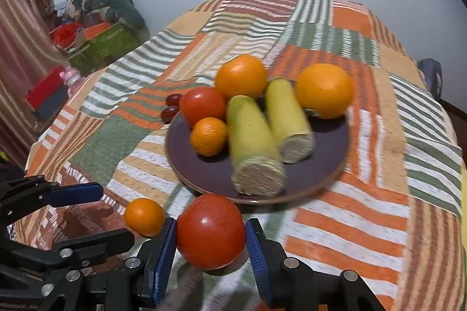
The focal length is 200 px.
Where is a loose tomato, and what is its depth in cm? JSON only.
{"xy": [210, 232], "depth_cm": 10.5}
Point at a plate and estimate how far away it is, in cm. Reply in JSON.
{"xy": [324, 167], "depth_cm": 14.8}
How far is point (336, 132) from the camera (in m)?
0.169
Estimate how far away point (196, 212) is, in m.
0.112
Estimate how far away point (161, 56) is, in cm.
38.3
